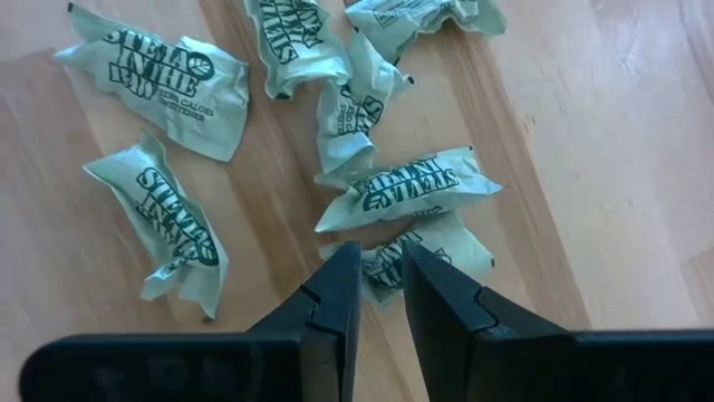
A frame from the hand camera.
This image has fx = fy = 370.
Q: Rotate this image 180 degrees: would the packet at (180,83) then appear higher than the small sachet at (425,188)?
A: no
Q: Would pushing the small sachet at (425,188) toward the packet at (180,83) send it rightward in this image?
A: no
Q: If the photo were rotated 180 degrees, would the small sachet at (425,188) be to the right or left of the packet at (180,83)?
A: left
Q: Scrolling through this picture from its lower end, which of the packet at (180,83) or the small sachet at (425,188) do you come across first?
A: the small sachet
